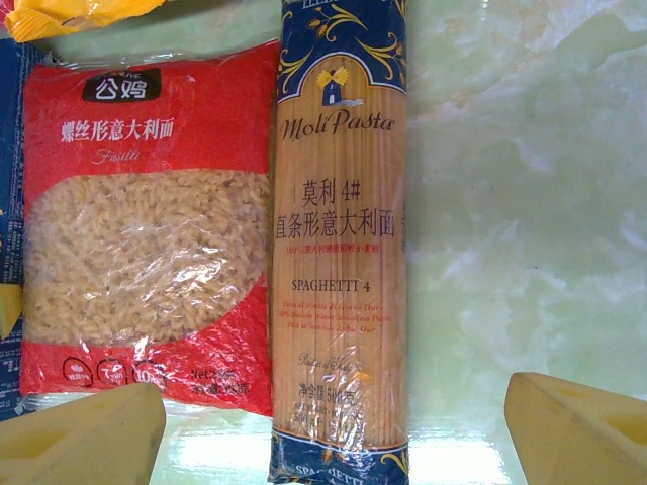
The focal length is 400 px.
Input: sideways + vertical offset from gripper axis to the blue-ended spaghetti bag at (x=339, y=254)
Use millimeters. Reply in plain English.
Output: To center the blue-ended spaghetti bag at (x=339, y=254) on the tool axis, the gripper moves 5 millimeters to the right and 21 millimeters down.
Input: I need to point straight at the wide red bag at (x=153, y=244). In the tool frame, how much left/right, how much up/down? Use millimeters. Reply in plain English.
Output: The sideways and vertical offset from the gripper's axis to the wide red bag at (x=153, y=244) is 103 millimeters to the left and 25 millimeters down.
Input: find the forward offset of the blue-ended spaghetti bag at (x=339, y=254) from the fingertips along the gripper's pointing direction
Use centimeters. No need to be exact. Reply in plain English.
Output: Ignoring sideways offset, the blue-ended spaghetti bag at (x=339, y=254) is ahead of the fingertips along the tool axis by 12 centimeters.
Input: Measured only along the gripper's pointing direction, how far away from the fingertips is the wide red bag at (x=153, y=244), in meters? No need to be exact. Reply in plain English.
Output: The forward offset of the wide red bag at (x=153, y=244) from the gripper's fingertips along the gripper's pointing direction is 0.14 meters.
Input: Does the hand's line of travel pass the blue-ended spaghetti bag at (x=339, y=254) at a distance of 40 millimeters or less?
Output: Yep
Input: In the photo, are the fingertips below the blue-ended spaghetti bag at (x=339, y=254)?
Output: Yep.
